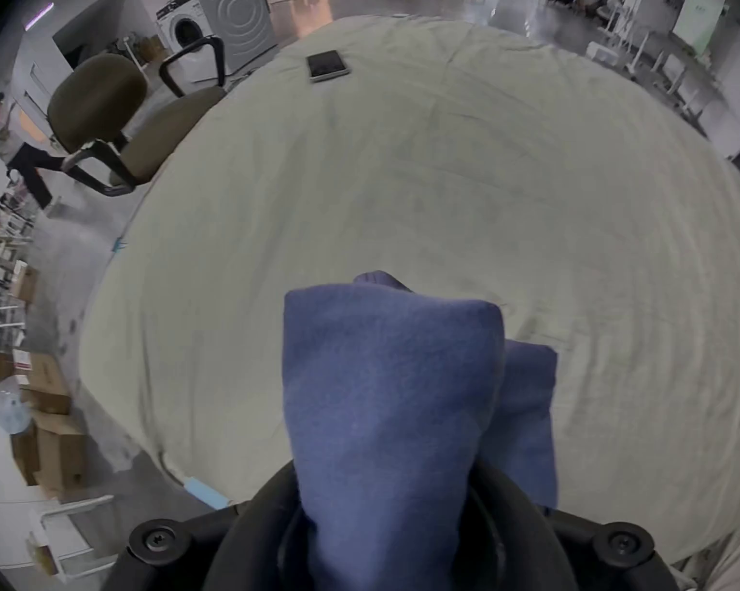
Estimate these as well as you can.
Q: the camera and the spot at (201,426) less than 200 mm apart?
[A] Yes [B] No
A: B
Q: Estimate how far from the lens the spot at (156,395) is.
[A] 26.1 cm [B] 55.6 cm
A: A
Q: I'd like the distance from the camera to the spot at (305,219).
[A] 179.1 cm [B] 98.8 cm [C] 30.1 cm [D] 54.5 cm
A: C
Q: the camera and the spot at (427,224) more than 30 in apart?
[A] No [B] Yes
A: A
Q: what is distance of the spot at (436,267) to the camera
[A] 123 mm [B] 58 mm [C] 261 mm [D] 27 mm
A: C
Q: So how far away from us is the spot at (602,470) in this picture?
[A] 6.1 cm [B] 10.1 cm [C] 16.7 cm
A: C
